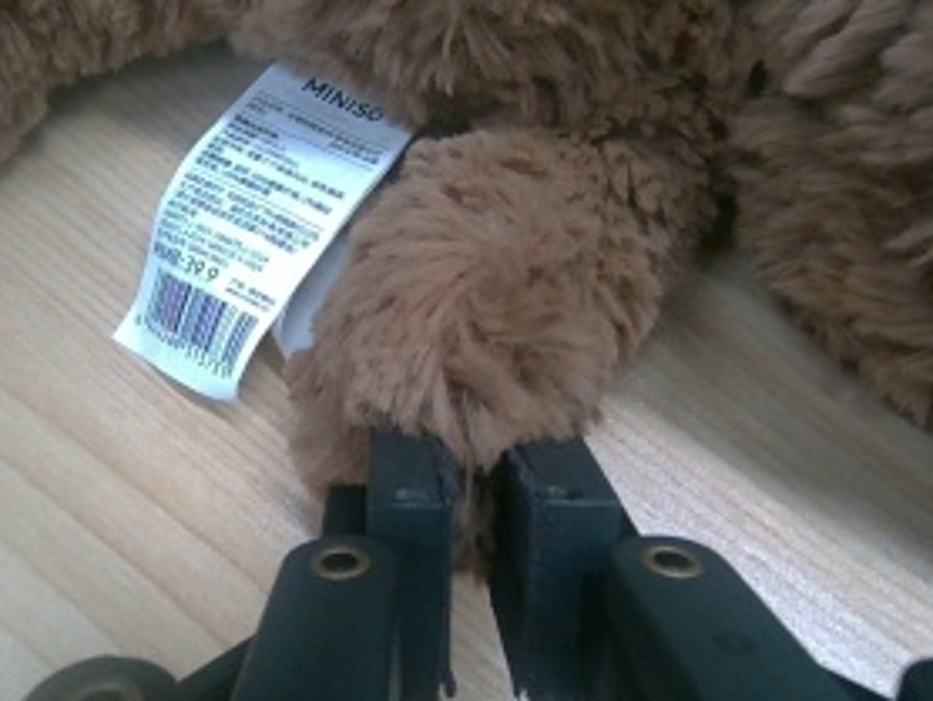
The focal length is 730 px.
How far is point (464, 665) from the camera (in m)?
0.125
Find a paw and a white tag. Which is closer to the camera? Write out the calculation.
Paw: at (491, 303), depth ≈ 10.2 cm
White tag: at (256, 226), depth ≈ 15.7 cm
Compare the depths: 10.2 < 15.7
Closer: paw
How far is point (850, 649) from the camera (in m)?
0.139
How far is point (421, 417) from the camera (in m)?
0.092
